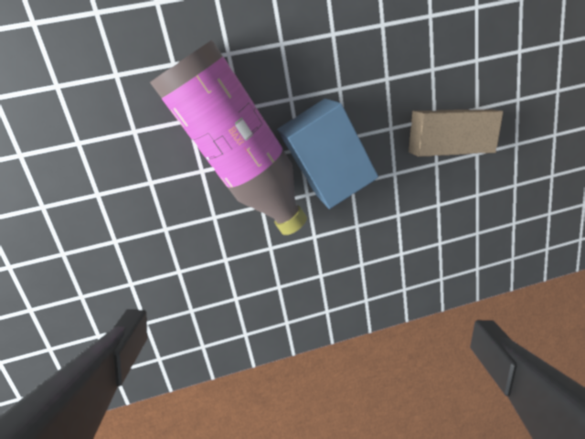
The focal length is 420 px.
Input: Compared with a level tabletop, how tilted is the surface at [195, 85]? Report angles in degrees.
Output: 2 degrees.
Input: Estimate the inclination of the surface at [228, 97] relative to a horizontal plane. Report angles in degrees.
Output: 31 degrees.
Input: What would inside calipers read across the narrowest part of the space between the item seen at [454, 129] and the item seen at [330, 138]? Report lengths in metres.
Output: 0.06 meters.
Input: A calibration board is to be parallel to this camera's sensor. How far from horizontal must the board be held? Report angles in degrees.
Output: 24 degrees.
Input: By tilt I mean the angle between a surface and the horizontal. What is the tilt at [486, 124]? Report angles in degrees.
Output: 0 degrees.
